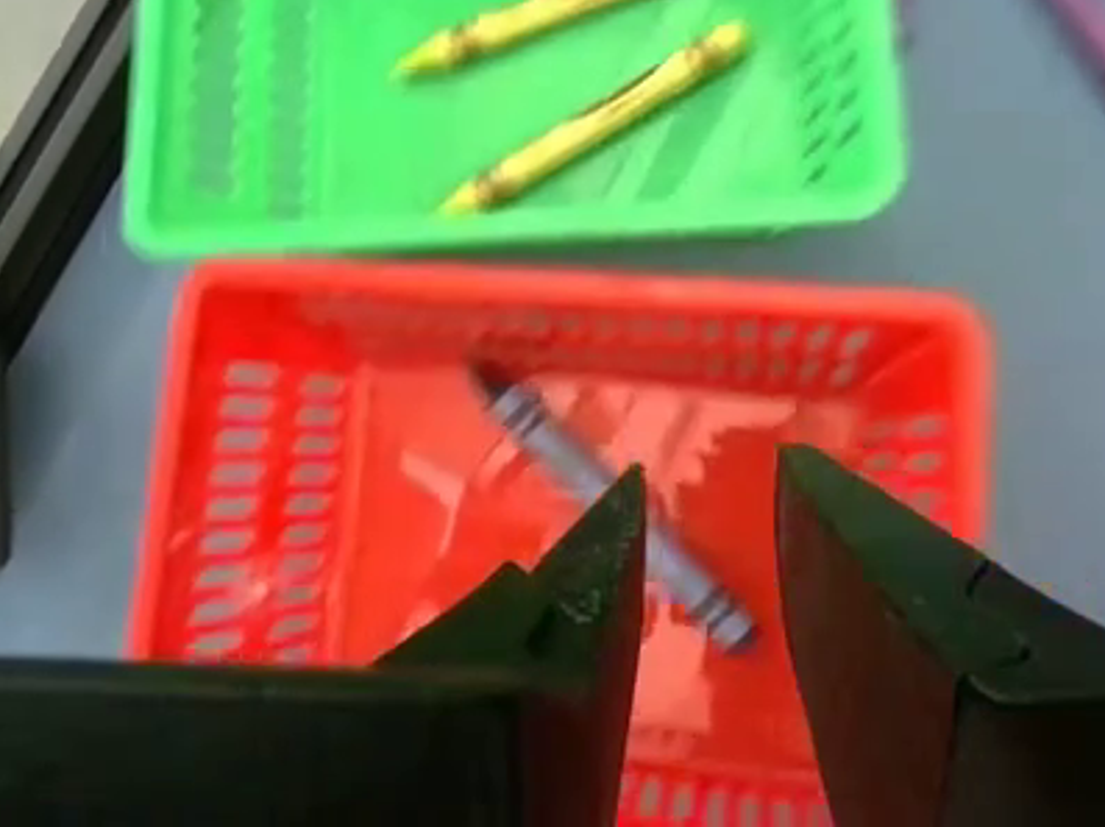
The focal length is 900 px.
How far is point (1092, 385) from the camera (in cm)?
20.1
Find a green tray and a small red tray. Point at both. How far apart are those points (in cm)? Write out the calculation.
Green tray: at (182, 76), depth ≈ 19.4 cm
Small red tray: at (263, 494), depth ≈ 20.0 cm
Offset across the image ≈ 9.3 cm
Depth offset = 20.0 − 19.4 = 0.6 cm
Total distance = √(offset across the image² + depth offset²) = √(9.3² + 0.6²) = 9.3 cm
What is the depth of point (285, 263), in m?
0.177
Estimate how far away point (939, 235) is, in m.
0.211
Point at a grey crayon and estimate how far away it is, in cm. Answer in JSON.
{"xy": [555, 446], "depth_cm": 20.8}
